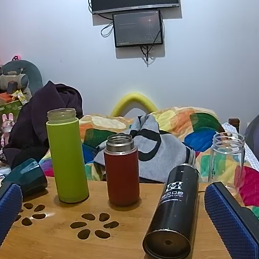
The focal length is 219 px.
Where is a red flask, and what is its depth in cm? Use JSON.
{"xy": [122, 170], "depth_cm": 37.2}
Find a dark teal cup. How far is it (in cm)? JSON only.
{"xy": [28, 176], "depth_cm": 42.8}
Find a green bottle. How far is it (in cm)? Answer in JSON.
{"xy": [67, 156], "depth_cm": 39.2}
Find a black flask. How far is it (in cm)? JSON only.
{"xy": [173, 214], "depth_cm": 26.2}
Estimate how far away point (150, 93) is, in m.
1.896
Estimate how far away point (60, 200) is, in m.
0.420
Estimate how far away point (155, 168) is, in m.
0.604
